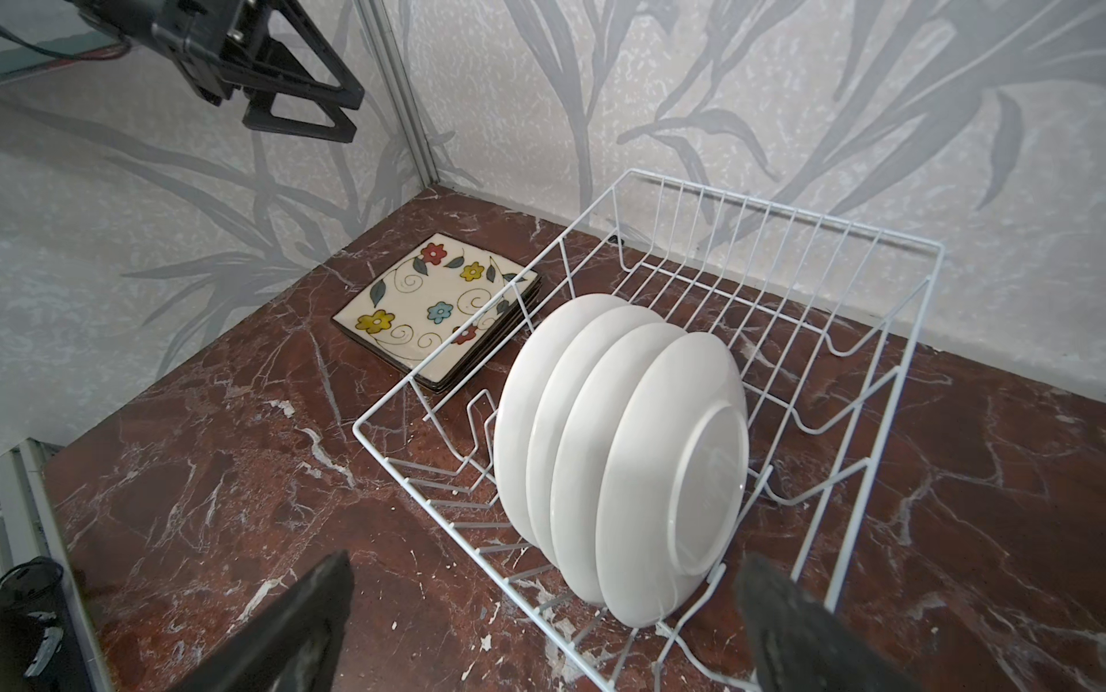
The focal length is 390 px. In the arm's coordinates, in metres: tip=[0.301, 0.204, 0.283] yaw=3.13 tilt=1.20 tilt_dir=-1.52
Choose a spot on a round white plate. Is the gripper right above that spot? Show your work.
Round white plate: pixel (677, 462)
Going straight down, the gripper lands at: (577, 654)
Offset right in the image ~ 0.070 m
Offset up in the image ~ 0.083 m
Image right, in the arm's axes = (cos(yaw), sin(yaw)) = (cos(3.13), sin(3.13)) = (-1.000, 0.012)
Image up, in the arm's axes = (-sin(yaw), cos(yaw)) = (-0.012, -1.000)
Move = offset right * image right + offset up * image up = 0.070 * (-1.000, 0.012) + 0.083 * (-0.012, -1.000) = (-0.071, -0.082) m
New position = tip + move = (0.301, 0.204) + (-0.071, -0.082) = (0.230, 0.122) m
Length of the move = sqrt((-0.071)**2 + (-0.082)**2) = 0.108 m
Lined up (within 0.02 m)? 0.108 >= 0.02, so no
